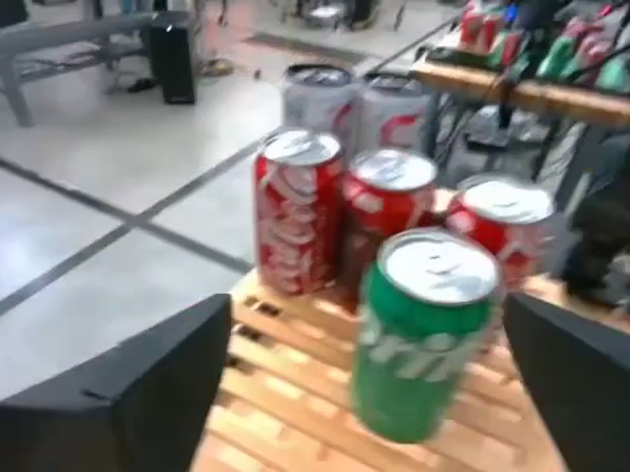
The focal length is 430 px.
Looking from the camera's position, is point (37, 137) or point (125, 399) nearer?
point (125, 399)

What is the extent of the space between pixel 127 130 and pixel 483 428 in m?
3.050

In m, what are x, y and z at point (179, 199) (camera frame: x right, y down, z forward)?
(-0.705, -0.188, 2.252)

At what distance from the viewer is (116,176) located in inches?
94.82

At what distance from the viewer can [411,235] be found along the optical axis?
21.6 centimetres

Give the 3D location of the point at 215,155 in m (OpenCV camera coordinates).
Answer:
(-0.613, -0.502, 2.680)

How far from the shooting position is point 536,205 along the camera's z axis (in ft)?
0.823

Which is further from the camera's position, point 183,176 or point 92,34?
point 92,34

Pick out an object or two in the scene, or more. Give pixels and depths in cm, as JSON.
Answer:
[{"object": "green can", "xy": [416, 334], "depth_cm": 19.0}]

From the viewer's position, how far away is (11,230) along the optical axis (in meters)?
1.985

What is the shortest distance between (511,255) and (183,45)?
3.363 m

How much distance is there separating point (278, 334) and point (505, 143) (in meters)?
2.527

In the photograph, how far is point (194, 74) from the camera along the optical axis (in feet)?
10.649

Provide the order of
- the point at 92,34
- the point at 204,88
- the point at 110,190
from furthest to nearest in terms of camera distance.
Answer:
the point at 204,88
the point at 92,34
the point at 110,190

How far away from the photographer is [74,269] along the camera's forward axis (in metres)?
1.799

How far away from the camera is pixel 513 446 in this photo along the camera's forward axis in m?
0.261

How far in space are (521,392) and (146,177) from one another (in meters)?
2.426

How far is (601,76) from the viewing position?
151.4 centimetres
